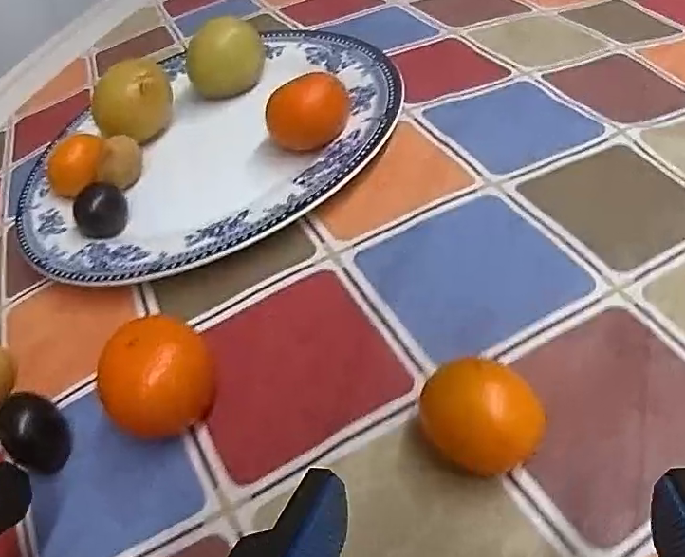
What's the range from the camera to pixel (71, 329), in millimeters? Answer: About 231mm from the camera.
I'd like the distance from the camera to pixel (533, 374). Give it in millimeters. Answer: About 175mm from the camera.
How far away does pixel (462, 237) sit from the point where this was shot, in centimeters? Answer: Roughly 22.2cm from the viewpoint.
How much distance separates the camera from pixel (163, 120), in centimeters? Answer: 30.9cm from the camera.
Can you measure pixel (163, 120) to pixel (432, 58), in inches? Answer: I get 6.3in.
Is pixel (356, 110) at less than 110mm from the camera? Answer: no
